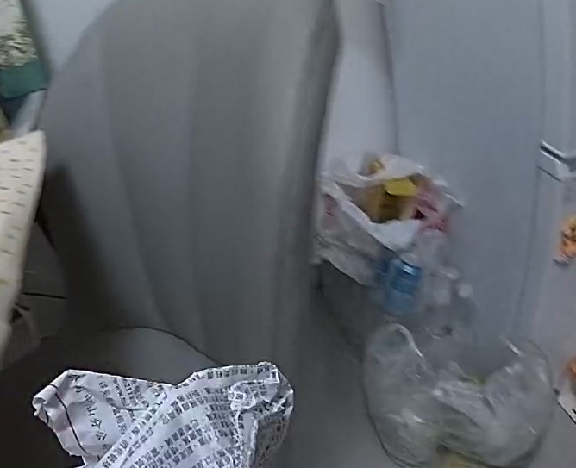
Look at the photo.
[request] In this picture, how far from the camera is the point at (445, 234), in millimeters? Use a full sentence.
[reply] Along the camera's viewing axis, the point at (445, 234) is 1105 mm out.
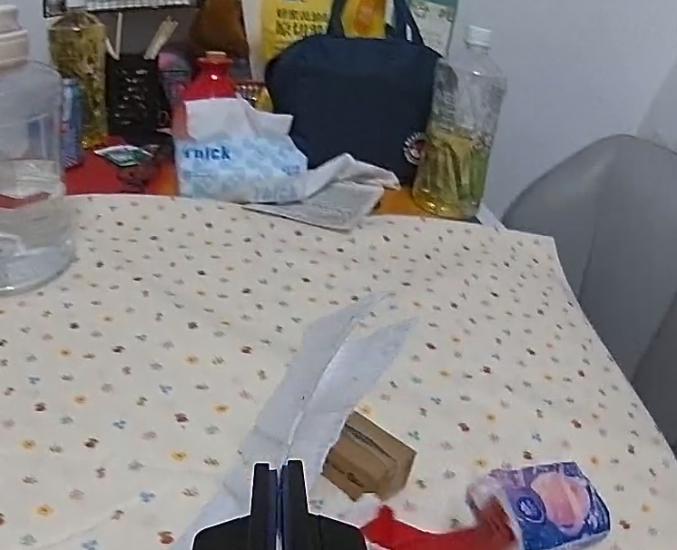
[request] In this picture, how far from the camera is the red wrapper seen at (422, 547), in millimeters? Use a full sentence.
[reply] Along the camera's viewing axis, the red wrapper seen at (422, 547) is 253 mm out.
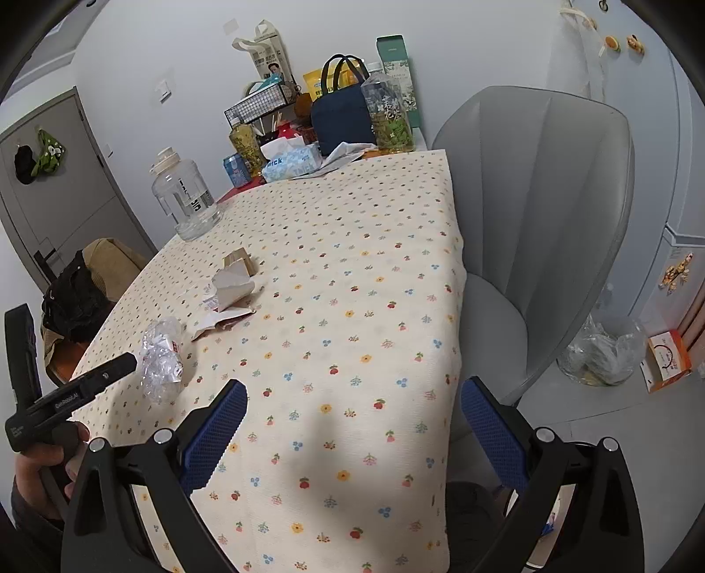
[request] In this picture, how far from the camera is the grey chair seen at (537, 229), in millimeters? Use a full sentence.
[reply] Along the camera's viewing axis, the grey chair seen at (537, 229) is 406 mm out.
